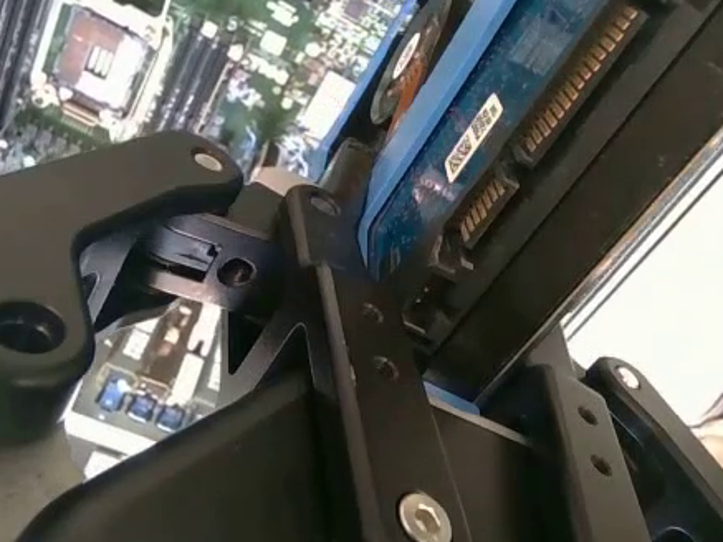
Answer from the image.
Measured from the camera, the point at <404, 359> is 8.8cm away.
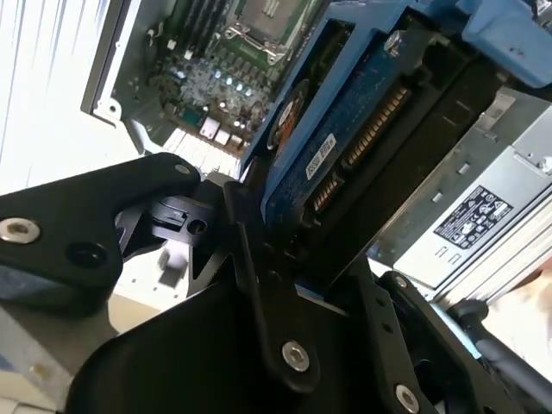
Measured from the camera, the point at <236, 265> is 8.9cm away.
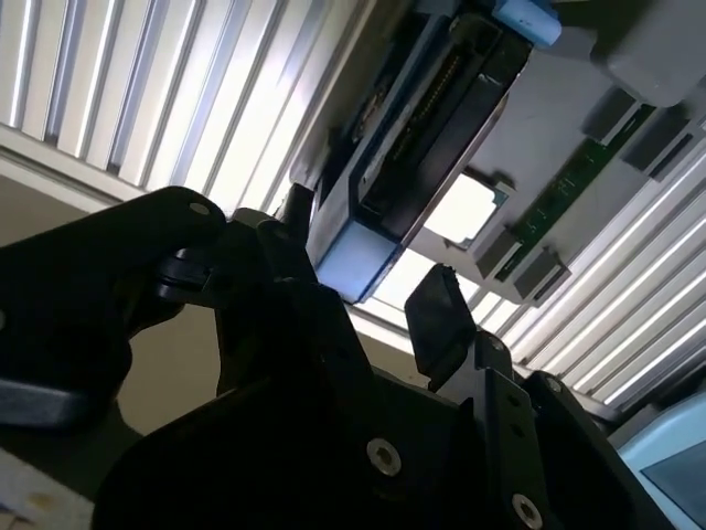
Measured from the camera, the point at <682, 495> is 42.0cm away.
